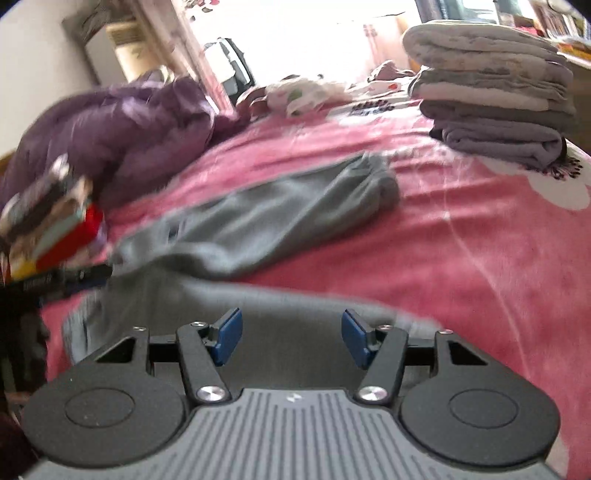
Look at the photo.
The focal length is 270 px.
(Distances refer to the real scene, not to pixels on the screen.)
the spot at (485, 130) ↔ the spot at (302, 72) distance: 128.5 inches.
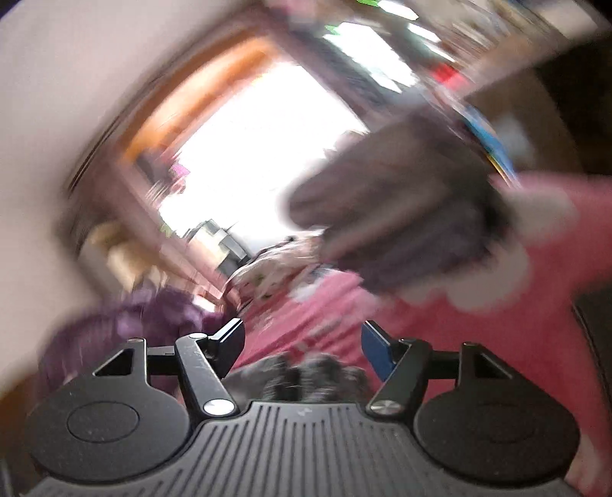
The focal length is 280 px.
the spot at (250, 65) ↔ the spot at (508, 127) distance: 133.1 inches.
